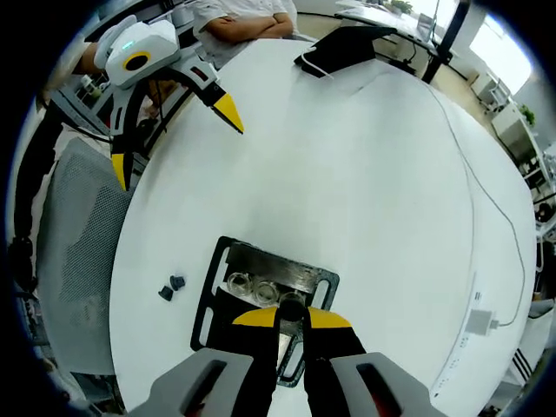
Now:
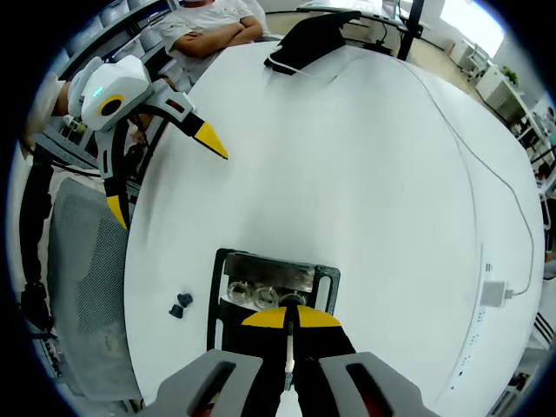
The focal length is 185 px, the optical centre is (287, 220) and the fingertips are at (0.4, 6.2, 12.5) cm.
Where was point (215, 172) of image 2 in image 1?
[227, 153]
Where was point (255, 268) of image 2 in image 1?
[259, 261]
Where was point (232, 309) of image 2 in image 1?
[224, 301]
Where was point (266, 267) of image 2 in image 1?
[270, 262]
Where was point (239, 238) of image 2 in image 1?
[243, 229]
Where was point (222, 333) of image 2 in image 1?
[211, 323]
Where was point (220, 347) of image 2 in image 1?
[206, 337]
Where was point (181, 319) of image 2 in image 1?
[169, 302]
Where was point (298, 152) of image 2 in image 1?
[313, 151]
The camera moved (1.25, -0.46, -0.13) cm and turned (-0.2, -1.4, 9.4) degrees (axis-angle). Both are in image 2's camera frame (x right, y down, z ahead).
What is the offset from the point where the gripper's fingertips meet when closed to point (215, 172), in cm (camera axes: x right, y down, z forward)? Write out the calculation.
In image 1: (227, 153)
Lens distortion: small
Without the rotation = (227, 153) rotated by (0.2, 1.4, -9.4) degrees = (222, 163)
Shift in y = 163 - 172 = -9 px, too small to triangulate
Depth: about 22.3 cm
Right of the camera: about -9.6 cm
Down from the camera: about -6.4 cm
Offset = (right, down, depth) - fingertips = (-9.6, -6.4, 22.3) - (0.4, 6.2, 12.5) = (-10.0, -12.6, 9.8) cm
If I closed now, would that point be between the fingertips? no
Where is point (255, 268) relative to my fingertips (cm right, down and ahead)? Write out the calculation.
In image 1: (259, 261)
Lens distortion: small
Without the rotation = (259, 261) rotated by (0.2, 1.4, -9.4) degrees = (271, 264)
Shift in x = 271 - 255 = 16 px
Pixels from centre = 271 - 287 = -16 px
Depth = (focal length * move right - pixels from centre * move ahead) / shift = (185 * 1.25 - (-16) * (-0.13)) / 16 = (231.25 - 2.08) / 16 = 229.17 / 16 = 14.3 cm
Right of the camera: about -2.6 cm
Down from the camera: about 3.8 cm
Offset = (right, down, depth) - fingertips = (-2.6, 3.8, 14.3) - (0.4, 6.2, 12.5) = (-3.0, -2.4, 1.8) cm
If I closed now, would that point be between the fingertips? no
